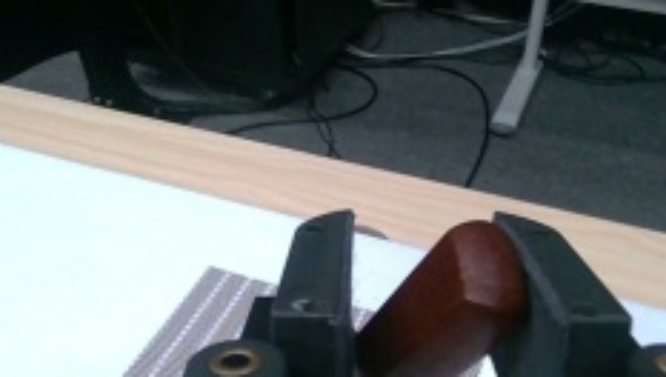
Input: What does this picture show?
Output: A dark gripper has a smooth reddish-brown object between its two jaws, above a pale surface with a light wood-look edge.
Input: Tell me the distance from the viewpoint to the rounded red-brown handle near <441, 298>. Tell me briefly.
Output: The depth is 0.09 m.
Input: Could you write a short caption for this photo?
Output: A reddish-brown object between the jaws of a dark gripper.
Input: What is the direct line distance between the rounded red-brown handle near <441, 298> and the spot at <204, 189>? Tell me briefly.
Output: Close to 0.35 m.
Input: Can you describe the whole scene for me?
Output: Two dark gripper jaws are in the foreground with a rounded, glossy red-brown object between them, and a striped grey-brown item lies on the pale surface below. A light wood-coloured strip runs along the edge of the work surface. Beyond it, loose cables, a pale furniture leg and some dark items can be seen on a grey floor.
